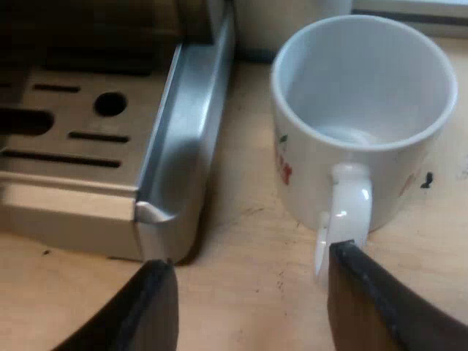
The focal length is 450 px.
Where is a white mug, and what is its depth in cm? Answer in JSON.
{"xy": [358, 110], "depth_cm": 27.3}
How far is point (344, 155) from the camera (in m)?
0.191
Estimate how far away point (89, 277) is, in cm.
26.4
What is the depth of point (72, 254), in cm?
27.2
